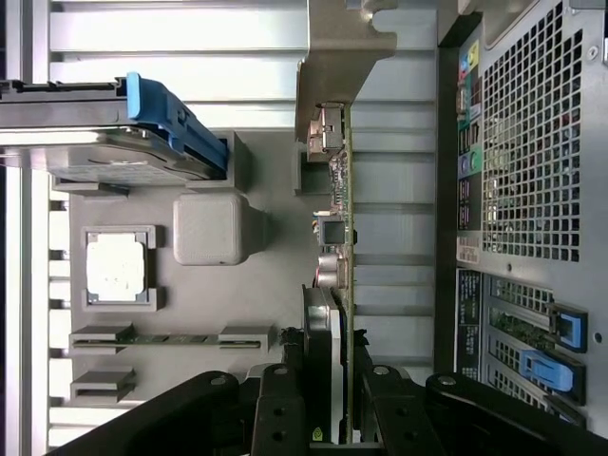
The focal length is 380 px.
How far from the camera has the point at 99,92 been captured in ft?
0.46

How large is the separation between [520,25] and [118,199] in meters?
0.28

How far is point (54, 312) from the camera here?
0.978 feet

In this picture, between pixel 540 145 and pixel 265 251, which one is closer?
pixel 540 145

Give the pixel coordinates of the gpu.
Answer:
[339,237]

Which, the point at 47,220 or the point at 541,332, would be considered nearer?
the point at 541,332

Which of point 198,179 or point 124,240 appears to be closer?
point 198,179

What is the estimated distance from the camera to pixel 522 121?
0.19m

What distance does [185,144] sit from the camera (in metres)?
0.17

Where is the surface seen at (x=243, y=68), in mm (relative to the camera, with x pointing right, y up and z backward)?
(-47, 129, -292)

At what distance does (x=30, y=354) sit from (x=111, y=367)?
72mm

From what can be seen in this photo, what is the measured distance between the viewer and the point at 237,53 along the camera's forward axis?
11.51 inches

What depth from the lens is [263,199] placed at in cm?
28.6

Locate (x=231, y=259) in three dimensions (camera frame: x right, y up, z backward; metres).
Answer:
(-0.028, -0.011, -0.147)

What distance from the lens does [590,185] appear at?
13.8 cm

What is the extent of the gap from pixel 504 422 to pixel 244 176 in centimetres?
22.4

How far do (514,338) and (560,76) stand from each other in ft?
0.49

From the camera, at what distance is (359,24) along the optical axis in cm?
10.5
